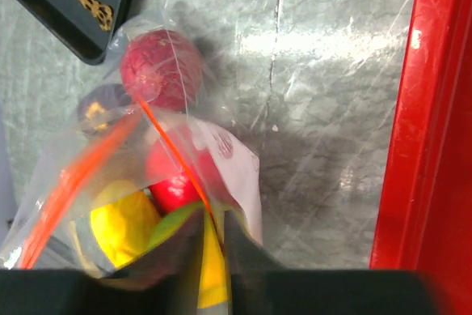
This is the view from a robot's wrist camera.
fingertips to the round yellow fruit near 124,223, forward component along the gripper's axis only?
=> About 2.9 cm
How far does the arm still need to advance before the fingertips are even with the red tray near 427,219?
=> About 3.1 cm
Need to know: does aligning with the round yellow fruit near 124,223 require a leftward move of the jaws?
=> Yes
